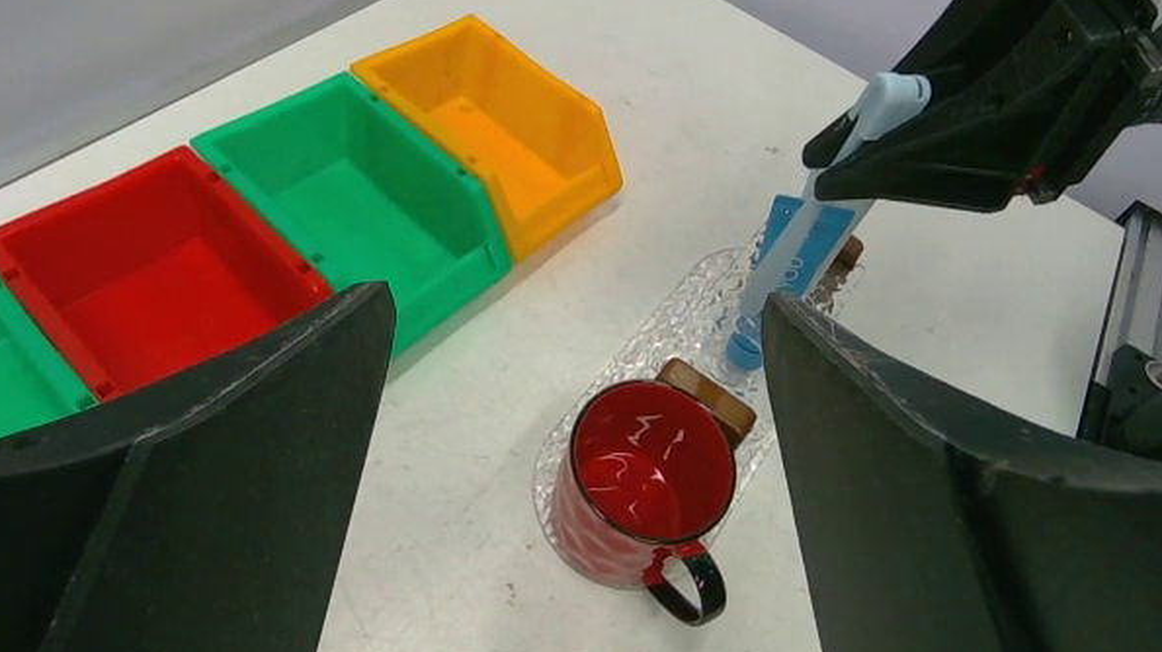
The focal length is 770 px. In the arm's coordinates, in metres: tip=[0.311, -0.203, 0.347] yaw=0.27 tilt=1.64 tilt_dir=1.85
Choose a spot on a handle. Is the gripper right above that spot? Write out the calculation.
Handle: at (709, 584)
Spot straight below the gripper: below the image
Error right in the image ≈ 0.110 m
Error up in the image ≈ 0.033 m
Image right, in the arm's axes = (cos(yaw), sin(yaw)) = (cos(0.27), sin(0.27)) = (0.964, 0.267)
Image up, in the arm's axes = (-sin(yaw), cos(yaw)) = (-0.267, 0.964)
Move = error right × image right + error up × image up = 0.110 × (0.964, 0.267) + 0.033 × (-0.267, 0.964) = (0.097, 0.061) m
New position = tip + move = (0.311, -0.203) + (0.097, 0.061) = (0.408, -0.142) m
Distance to move = √(0.097² + 0.061²) = 0.115 m
Lined up (within 0.02 m)? 0.115 ≥ 0.02, so no
